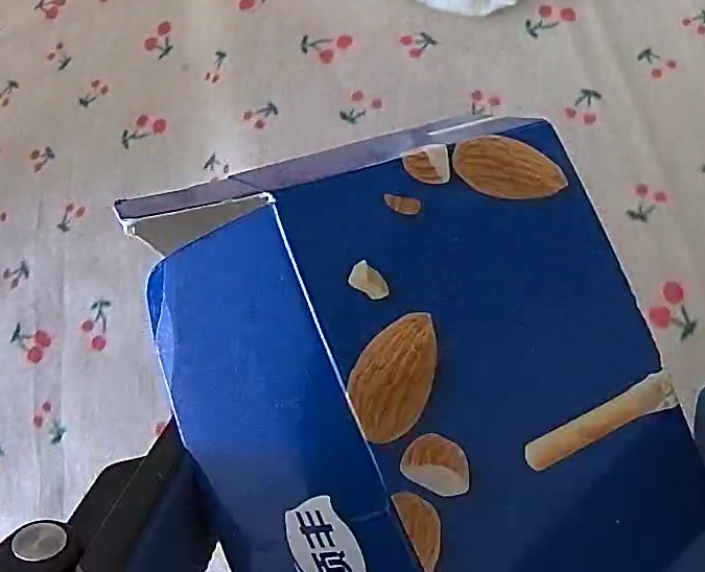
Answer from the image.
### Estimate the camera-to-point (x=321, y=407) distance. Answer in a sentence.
Point (x=321, y=407) lies at roughly 0.097 m from the camera.

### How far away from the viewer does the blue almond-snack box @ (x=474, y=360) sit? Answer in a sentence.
The depth of the blue almond-snack box @ (x=474, y=360) is 0.101 m.

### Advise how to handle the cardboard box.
Grip it gently by its sides so the thin cardboard isn't crushed.

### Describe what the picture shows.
A blue cardboard box printed with almonds and a stick-shaped snack sits in front of a pale cloth patterned with red cherries, with dark gripper parts at the edges of the view.

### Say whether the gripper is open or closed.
The gripper is open, with its dark fingers apart on either side of the box.

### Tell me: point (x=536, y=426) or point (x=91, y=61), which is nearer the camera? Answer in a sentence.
Of point (x=536, y=426) and point (x=91, y=61), the shallower in depth is point (x=536, y=426).

